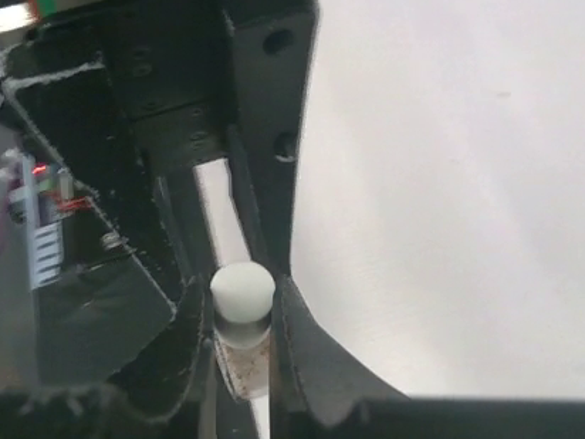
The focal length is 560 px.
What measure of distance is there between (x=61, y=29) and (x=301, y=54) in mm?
55

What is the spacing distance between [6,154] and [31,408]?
0.566 meters

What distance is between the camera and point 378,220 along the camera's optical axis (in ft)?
1.487

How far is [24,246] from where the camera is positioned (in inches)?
19.23

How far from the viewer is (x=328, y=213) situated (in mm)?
462

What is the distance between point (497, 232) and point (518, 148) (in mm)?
76

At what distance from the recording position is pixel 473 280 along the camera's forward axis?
42.4 cm

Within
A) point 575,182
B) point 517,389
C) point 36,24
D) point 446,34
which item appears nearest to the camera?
point 36,24

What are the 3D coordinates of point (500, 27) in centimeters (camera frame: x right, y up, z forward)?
(18.5, 17.1, 51.0)

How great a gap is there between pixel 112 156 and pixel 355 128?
0.373 metres

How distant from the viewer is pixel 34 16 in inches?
4.50

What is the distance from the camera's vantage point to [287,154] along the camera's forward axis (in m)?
0.156

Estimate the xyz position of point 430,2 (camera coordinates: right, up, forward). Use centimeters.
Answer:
(12.9, 20.5, 53.3)

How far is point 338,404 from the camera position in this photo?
71 millimetres

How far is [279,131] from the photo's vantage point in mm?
150

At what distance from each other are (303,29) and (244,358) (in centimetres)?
8.4

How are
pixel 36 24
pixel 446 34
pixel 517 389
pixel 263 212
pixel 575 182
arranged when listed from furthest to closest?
pixel 446 34
pixel 575 182
pixel 517 389
pixel 263 212
pixel 36 24

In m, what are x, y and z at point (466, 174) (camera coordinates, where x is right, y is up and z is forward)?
(0.139, 0.037, 0.458)

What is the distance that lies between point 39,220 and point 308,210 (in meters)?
0.251

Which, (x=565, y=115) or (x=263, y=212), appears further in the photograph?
(x=565, y=115)

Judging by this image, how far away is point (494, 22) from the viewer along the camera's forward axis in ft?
1.684

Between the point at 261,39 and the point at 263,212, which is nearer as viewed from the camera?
the point at 261,39

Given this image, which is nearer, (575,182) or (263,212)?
(263,212)
